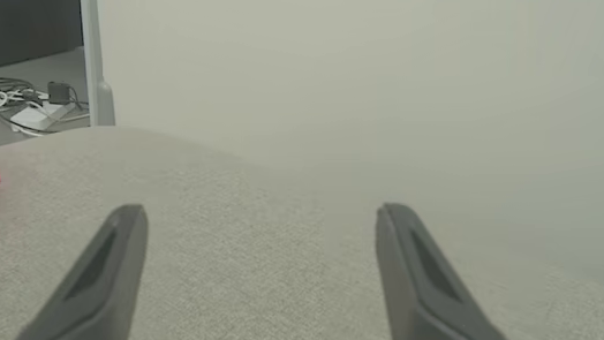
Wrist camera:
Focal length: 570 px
(1) please estimate depth for the surface at (199,311)
Solution: 29.4 centimetres
(2) Is the surface at (461,339) less than 20 centimetres away from where the picture was taken? True or false?
Solution: True
(3) depth of the surface at (100,58)
Solution: 110.1 centimetres
(4) Give the depth of the surface at (427,159) relative to the camera.
Solution: 75.1 centimetres
(5) How far away does the surface at (315,74) sit from the point where this was shot?
Solution: 81.2 centimetres
